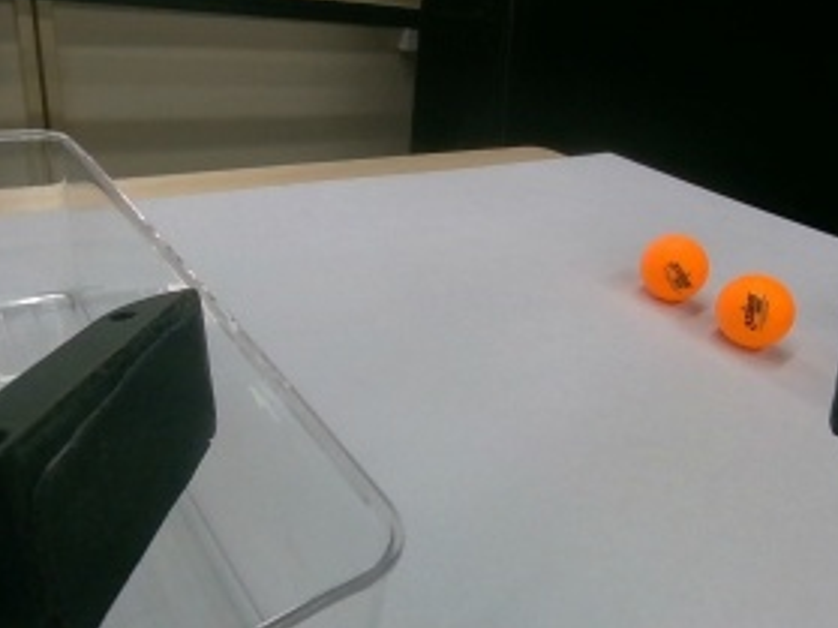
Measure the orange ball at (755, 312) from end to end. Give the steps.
True span ≈ 3.8 cm
Opposite edges: (755, 274), (755, 347)
Span in the image = 347 - 274 = 73 px
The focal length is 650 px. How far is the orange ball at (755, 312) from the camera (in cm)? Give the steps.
Depth = focal length * true span / span in the image = 650 * 3.8 / 73 = 33.8 cm
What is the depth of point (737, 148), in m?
1.032
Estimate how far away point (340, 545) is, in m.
0.128
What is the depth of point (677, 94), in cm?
111.6
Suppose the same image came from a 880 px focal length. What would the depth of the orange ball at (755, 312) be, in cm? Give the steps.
Depth = focal length * true span / span in the image = 880 * 3.8 / 73 = 45.8 cm
